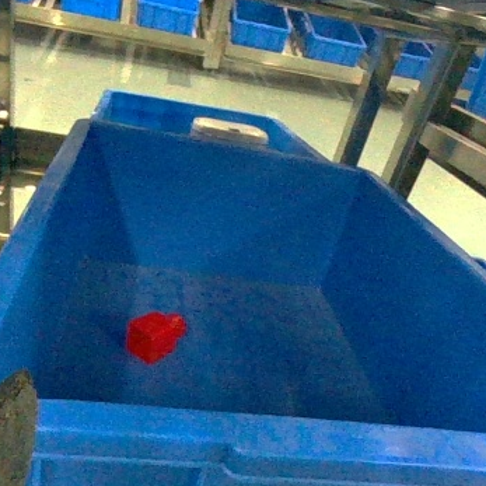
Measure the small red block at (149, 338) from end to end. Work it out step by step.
Actual size ~ 5.1 cm
Edge pixels: (136, 358), (166, 314)
Size in pixels = sqrt((166 - 136)**2 + (358 - 314)**2) = 53 px
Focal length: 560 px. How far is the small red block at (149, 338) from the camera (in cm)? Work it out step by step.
Depth = focal length * actual size / size in pixels = 560 * 5.1 / 53 = 53.9 cm
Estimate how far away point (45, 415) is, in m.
0.21
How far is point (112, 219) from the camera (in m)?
0.67
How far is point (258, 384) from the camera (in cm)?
55.0
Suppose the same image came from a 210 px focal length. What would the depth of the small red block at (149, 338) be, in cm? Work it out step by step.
Depth = focal length * actual size / size in pixels = 210 * 5.1 / 53 = 20.2 cm
